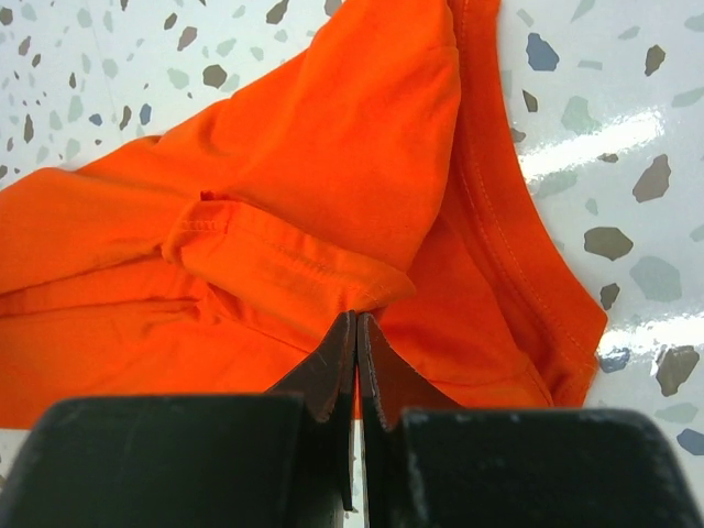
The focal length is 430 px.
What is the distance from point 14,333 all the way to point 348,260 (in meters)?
0.382

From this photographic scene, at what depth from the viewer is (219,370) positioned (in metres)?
0.304

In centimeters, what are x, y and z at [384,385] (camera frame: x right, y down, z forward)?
(0.5, 2.2, 8.4)

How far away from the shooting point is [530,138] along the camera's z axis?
0.220 meters

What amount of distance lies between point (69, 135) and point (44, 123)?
0.116 feet

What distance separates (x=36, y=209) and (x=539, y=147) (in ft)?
1.222

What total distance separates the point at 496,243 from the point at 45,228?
34.5 cm

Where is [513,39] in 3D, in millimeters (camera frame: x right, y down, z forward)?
(78, -118, 219)

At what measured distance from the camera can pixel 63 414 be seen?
0.109 ft

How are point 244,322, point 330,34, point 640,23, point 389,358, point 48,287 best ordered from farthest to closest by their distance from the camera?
point 48,287, point 244,322, point 330,34, point 640,23, point 389,358

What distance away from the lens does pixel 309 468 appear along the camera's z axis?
0.157 feet

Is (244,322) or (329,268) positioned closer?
(329,268)

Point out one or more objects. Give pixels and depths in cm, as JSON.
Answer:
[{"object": "folded sleeve hem", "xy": [306, 260], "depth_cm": 21.0}]

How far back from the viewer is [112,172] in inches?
12.74

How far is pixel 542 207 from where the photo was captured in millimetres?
221

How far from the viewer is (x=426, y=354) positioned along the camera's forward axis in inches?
9.01

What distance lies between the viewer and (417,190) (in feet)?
0.688

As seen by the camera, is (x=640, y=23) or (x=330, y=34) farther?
(x=330, y=34)
